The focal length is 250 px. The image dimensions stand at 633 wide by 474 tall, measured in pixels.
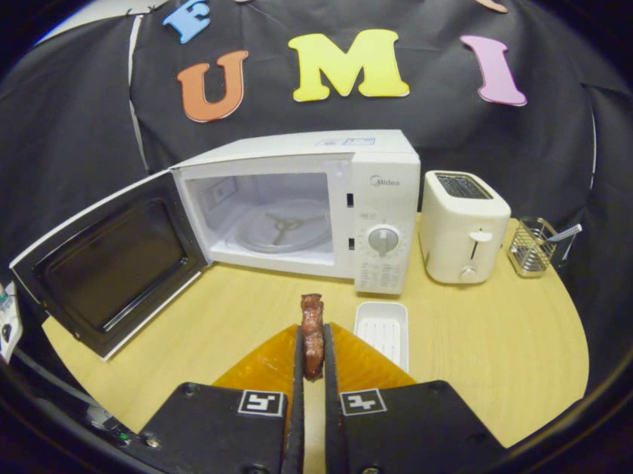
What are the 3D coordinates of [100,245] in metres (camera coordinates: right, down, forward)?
(-0.341, 0.019, 0.270)

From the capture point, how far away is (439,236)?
1.180 ft

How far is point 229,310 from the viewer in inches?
15.06

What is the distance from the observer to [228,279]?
0.460 metres

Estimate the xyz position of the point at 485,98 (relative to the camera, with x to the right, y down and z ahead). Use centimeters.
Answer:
(50.6, -45.2, 46.6)

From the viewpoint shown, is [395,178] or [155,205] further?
[155,205]

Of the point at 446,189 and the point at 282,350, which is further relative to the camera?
the point at 446,189

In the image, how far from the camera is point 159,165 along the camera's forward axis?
0.853 metres

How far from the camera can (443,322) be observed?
0.314 metres

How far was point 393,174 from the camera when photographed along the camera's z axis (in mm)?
261

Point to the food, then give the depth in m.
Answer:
[312,324], 0.130 m

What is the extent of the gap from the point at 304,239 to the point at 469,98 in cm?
66.2

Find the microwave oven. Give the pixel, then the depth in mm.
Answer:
(380, 174), 264 mm

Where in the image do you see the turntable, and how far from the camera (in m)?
(282, 230), 0.536 m

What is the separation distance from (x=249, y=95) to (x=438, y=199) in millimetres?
688

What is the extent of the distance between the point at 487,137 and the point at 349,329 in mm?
705

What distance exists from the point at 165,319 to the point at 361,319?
346 mm

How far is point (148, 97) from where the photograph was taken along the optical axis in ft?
2.196

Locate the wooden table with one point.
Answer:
(497, 347)

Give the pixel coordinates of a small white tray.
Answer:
(383, 332)

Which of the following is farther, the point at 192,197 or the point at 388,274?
the point at 192,197

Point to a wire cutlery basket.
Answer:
[531, 245]

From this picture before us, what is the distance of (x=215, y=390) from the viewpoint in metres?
0.063
